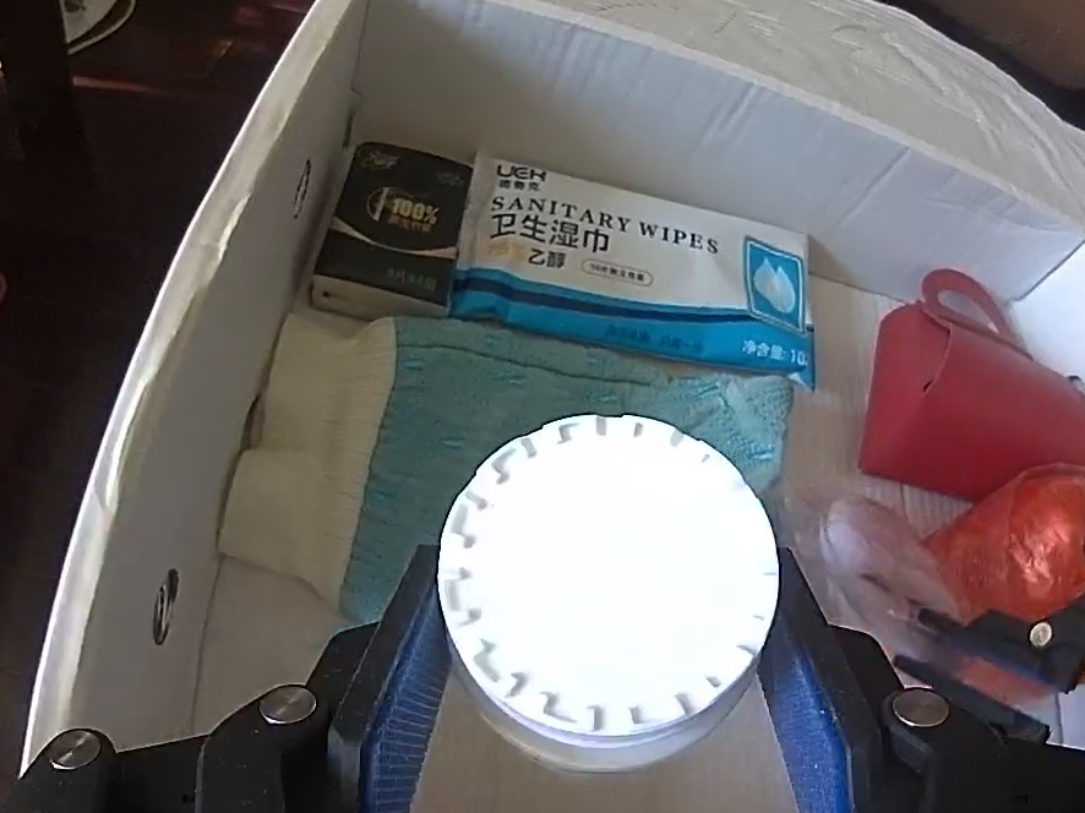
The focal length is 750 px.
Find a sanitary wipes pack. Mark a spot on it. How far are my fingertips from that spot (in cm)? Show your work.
Where the fingertips would meet: at (600, 555), depth ≈ 13.1 cm
Sanitary wipes pack: at (567, 258), depth ≈ 30.6 cm
Ahead = object depth - fingertip depth = 30.6 - 13.1 = 17.5 cm
Right of the fingertips ≈ -1.4 cm
Down from the fingertips ≈ -7.6 cm
Straight-line distance = √(ahead² + right² + down²) = √(17.5² + (-1.4)² + (-7.6)²) = 19.1 cm
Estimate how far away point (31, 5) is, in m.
0.570
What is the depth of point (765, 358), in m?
0.318
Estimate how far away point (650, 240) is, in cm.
32.0
